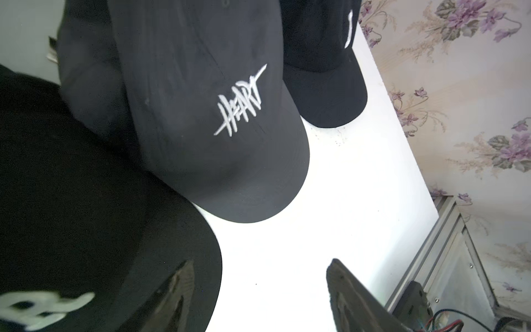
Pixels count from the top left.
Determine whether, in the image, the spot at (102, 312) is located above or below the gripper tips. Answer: below
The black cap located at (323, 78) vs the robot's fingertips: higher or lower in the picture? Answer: higher
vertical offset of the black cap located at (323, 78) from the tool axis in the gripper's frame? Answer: 2.7 in up
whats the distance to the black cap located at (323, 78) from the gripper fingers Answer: 9.6 in
